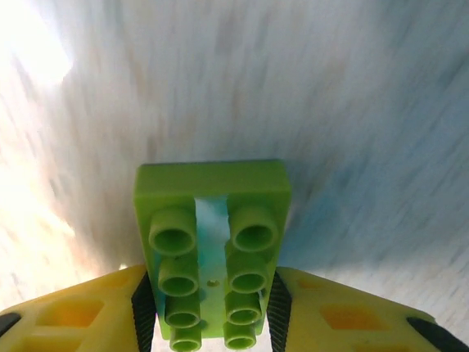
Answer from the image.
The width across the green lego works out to 31 mm.
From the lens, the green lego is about 65 mm away.
